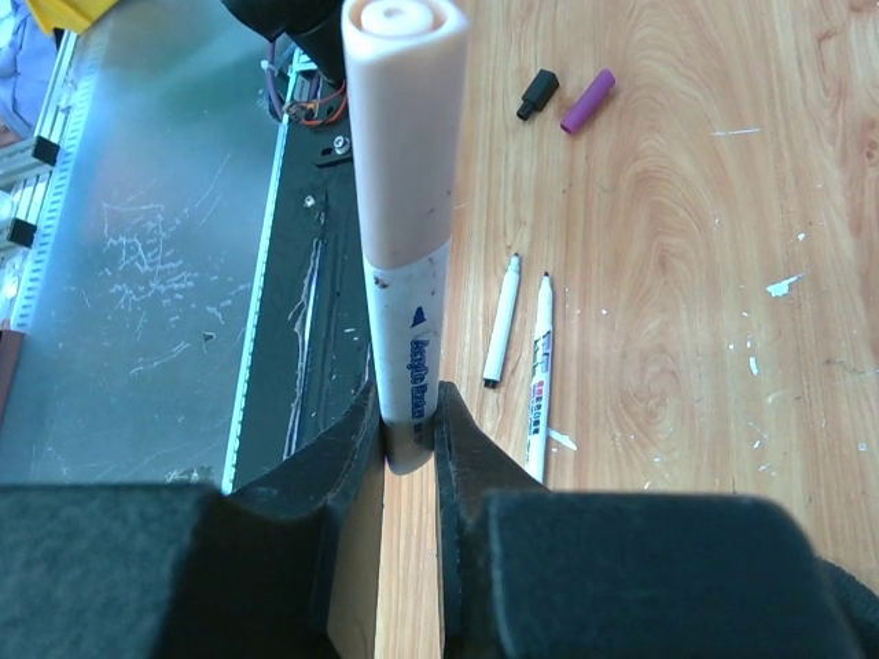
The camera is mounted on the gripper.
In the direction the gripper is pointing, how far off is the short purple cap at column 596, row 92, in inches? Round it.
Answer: about 9 inches
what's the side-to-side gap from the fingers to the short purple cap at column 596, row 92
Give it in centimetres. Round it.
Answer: 11 centimetres to the right
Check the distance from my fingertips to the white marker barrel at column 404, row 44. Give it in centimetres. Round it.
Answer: about 11 centimetres
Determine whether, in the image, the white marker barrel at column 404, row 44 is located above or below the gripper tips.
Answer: above
